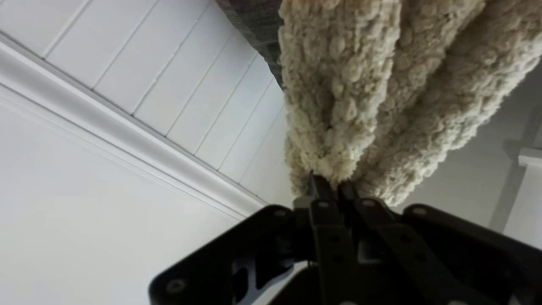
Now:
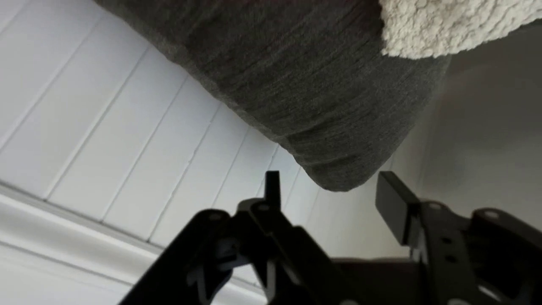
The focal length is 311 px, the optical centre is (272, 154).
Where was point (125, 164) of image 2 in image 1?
[117, 42]
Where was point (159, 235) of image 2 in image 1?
[142, 112]
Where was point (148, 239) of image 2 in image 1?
[132, 114]
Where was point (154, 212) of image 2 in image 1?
[139, 91]
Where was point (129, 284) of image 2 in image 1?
[114, 148]
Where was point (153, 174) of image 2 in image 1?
[141, 57]
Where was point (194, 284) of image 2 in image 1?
on the gripper
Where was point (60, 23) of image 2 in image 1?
out of view
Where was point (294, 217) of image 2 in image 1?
[259, 122]
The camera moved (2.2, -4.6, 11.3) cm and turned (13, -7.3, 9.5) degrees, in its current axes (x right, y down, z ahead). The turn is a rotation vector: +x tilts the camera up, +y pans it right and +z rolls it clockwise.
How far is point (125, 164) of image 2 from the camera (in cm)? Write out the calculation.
In image 1: (117, 42)
Lens distortion: small
Corrected for the turn = (117, 42) rotated by (-13, 7.3, -9.5) degrees = (160, 141)
Shift in x = 160 - 125 = 35 px
Pixels from centre = 160 - 272 = -112 px
Depth = (focal length * move right - pixels from centre * move ahead) / shift = (311 * 2.2 - (-112) * 11.3) / 35 = (684.2 - (-1265.6)) / 35 = 1949.8 / 35 = 55.7 cm
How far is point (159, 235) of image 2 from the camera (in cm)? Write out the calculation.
In image 1: (142, 112)
Lens distortion: small
Corrected for the turn = (142, 112) rotated by (-13, 7.3, -9.5) degrees = (187, 201)
Shift in y = 201 - 235 = -34 px
Pixels from centre = 201 - 154 = 47 px
Depth = (focal length * move down - pixels from centre * move ahead) / shift = (311 * (-4.6) - 47 * 11.3) / (-34) = (-1430.6 - 531.1) / (-34) = -1961.7 / (-34) = 57.7 cm
